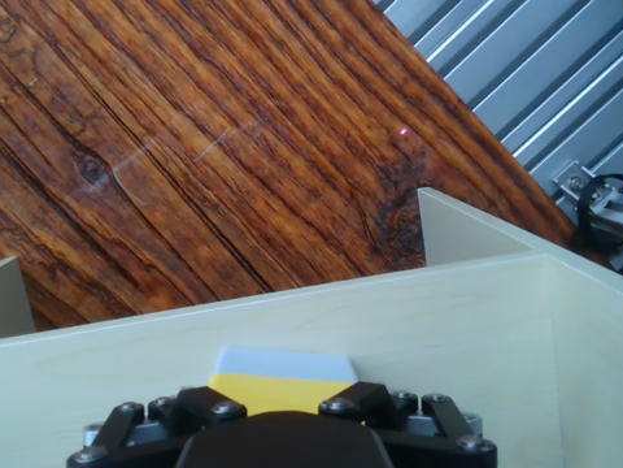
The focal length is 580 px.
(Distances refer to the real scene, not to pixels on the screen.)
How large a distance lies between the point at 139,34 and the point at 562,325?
41.1 centimetres

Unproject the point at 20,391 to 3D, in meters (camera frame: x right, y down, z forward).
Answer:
(-0.150, 0.081, 0.301)

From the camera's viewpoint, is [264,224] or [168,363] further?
[264,224]

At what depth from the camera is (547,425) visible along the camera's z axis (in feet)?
1.04

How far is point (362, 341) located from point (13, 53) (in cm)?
41.0

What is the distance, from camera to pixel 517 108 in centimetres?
54.5

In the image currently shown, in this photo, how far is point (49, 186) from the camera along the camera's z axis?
0.53 metres

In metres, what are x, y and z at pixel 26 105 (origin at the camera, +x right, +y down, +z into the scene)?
(-0.253, -0.114, 0.515)

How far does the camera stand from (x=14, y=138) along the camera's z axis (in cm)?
52.0

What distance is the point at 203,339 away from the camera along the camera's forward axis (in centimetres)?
29.8

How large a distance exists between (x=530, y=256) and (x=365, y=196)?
10.44 inches

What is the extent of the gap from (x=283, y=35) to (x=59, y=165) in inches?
9.21

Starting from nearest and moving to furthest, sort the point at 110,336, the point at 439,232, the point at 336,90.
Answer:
the point at 110,336, the point at 439,232, the point at 336,90

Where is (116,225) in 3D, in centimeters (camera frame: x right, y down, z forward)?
(-18.2, -0.8, 54.2)

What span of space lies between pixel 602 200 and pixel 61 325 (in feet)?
1.68

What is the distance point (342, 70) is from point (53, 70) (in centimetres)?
25.5

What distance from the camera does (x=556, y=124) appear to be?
55.0cm

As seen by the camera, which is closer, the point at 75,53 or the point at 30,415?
the point at 30,415

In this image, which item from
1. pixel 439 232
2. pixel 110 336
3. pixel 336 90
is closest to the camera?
pixel 110 336

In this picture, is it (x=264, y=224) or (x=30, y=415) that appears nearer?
(x=30, y=415)

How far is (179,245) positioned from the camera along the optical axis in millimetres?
549

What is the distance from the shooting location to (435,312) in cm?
30.0

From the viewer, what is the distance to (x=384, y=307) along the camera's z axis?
29.8 centimetres
